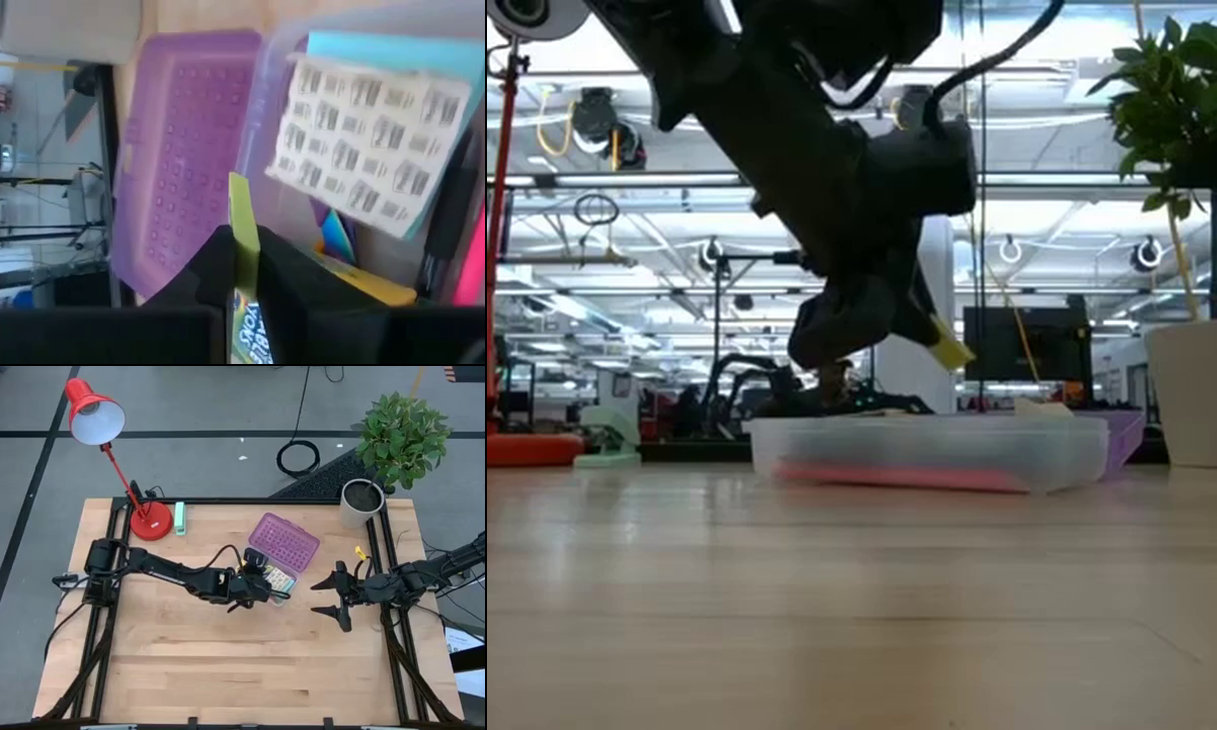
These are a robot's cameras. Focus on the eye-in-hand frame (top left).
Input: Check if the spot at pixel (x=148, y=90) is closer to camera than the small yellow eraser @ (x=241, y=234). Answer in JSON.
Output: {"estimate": false}
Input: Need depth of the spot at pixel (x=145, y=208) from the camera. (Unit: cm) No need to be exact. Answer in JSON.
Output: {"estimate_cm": 30}
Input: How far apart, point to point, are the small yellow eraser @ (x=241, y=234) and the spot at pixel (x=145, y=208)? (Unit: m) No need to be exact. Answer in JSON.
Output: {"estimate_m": 0.23}
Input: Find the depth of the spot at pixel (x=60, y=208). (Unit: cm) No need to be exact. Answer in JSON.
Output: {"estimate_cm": 332}
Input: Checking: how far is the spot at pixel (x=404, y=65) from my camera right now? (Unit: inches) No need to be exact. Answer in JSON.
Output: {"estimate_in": 5}
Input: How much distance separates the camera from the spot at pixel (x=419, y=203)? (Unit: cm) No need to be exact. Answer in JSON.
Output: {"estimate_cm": 13}
